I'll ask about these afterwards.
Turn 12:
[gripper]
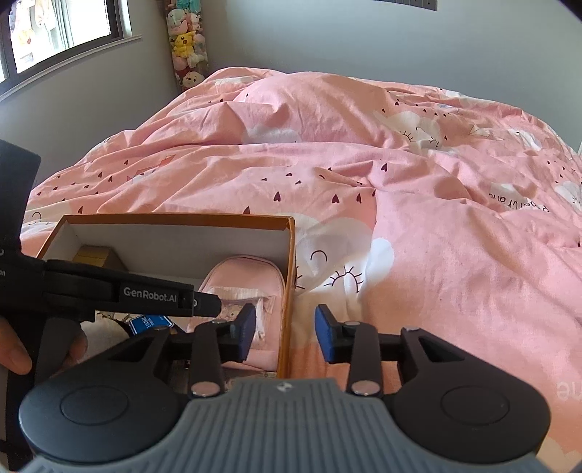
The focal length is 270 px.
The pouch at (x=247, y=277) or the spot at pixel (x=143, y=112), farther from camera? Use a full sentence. Depth comparison of the pouch at (x=247, y=277) and the spot at pixel (x=143, y=112): the farther is the spot at pixel (x=143, y=112).
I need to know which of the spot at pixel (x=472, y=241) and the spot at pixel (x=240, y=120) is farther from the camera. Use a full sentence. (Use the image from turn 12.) Of the spot at pixel (x=472, y=241) and the spot at pixel (x=240, y=120), the more remote from the camera is the spot at pixel (x=240, y=120).
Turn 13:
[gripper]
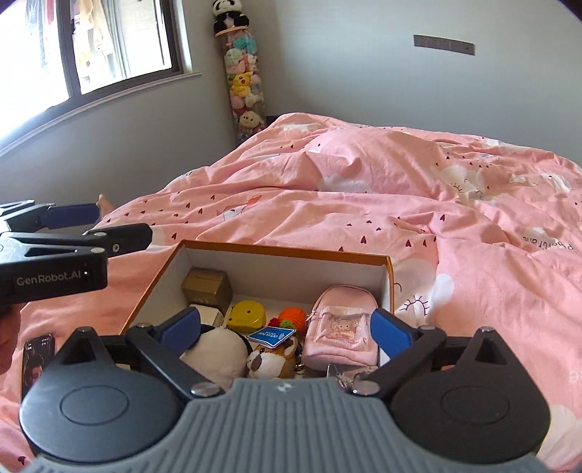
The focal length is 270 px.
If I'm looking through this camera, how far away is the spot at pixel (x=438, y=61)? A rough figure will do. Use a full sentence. In camera coordinates, the spot at pixel (x=438, y=61) has a depth of 1282mm.
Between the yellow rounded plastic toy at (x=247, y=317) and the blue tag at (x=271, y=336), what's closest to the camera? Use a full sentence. Checking the yellow rounded plastic toy at (x=247, y=317) against the blue tag at (x=271, y=336), the one with less depth is the blue tag.
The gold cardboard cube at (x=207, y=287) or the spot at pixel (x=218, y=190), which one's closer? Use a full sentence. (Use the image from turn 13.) Between the spot at pixel (x=218, y=190) and the gold cardboard cube at (x=207, y=287), the lens is nearest to the gold cardboard cube at (x=207, y=287).
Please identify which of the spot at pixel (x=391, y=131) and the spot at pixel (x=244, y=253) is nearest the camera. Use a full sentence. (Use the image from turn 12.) Between the spot at pixel (x=391, y=131) and the spot at pixel (x=244, y=253), the one closer to the camera is the spot at pixel (x=244, y=253).
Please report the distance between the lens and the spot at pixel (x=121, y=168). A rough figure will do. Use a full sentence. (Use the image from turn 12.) The z-distance from the camera to the spot at pixel (x=121, y=168) is 506mm.
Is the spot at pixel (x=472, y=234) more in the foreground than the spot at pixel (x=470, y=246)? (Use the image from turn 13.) no
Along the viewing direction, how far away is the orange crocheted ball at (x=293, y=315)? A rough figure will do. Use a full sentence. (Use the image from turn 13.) The orange crocheted ball at (x=293, y=315) appears at a camera distance of 355mm.
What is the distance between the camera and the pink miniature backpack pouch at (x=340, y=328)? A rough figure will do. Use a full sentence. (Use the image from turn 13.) The range from the camera to the pink miniature backpack pouch at (x=340, y=328) is 310mm.
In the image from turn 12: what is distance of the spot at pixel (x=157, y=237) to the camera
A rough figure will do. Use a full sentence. The distance between the lens and the spot at pixel (x=157, y=237) is 275mm.
